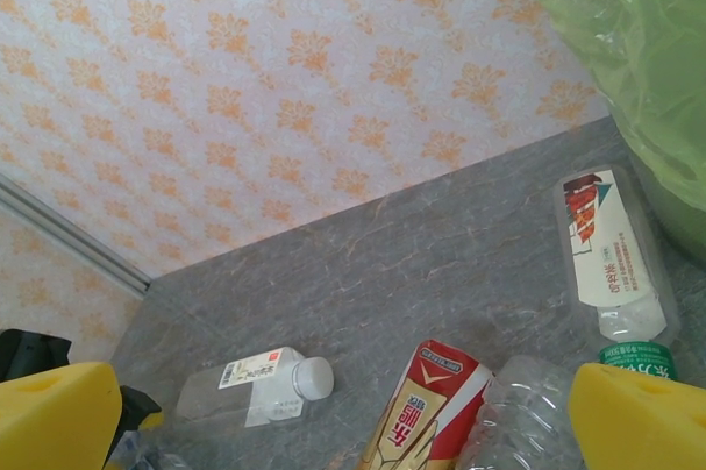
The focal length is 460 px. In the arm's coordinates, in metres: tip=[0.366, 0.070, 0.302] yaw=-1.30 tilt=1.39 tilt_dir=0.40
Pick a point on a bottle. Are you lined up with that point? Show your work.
Bottle: at (624, 301)
Going straight down, the gripper lands: below the picture
Gap right in the picture: about 0.068 m
Gap up in the picture: about 0.142 m
Picture right, in the arm's axes = (cos(yaw), sin(yaw)) = (cos(-1.30), sin(-1.30)) = (0.267, -0.964)
Picture up, in the arm's axes = (-sin(yaw), cos(yaw)) = (0.964, 0.267)
Move = gap right * picture right + gap up * picture up = 0.068 * (0.267, -0.964) + 0.142 * (0.964, 0.267) = (0.155, -0.028) m
Goal = tip + move = (0.366, 0.070) + (0.155, -0.028) = (0.521, 0.042) m
Distance to move = sqrt(0.155^2 + (-0.028)^2) = 0.158 m
Lined up (within 0.02 m)? 0.158 >= 0.02, so no
